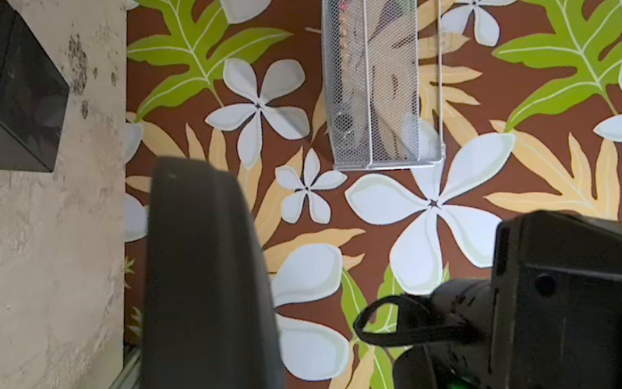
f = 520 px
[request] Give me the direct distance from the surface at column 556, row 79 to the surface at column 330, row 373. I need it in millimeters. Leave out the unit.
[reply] 474
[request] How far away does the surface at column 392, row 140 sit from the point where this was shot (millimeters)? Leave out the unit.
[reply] 738
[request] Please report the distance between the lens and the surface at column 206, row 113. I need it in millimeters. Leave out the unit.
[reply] 737
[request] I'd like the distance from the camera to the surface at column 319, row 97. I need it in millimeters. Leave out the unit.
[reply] 737
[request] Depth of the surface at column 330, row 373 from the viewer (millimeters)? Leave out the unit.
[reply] 762
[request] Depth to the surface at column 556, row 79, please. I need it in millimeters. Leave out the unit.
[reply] 737
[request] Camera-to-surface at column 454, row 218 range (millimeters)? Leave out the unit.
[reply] 749
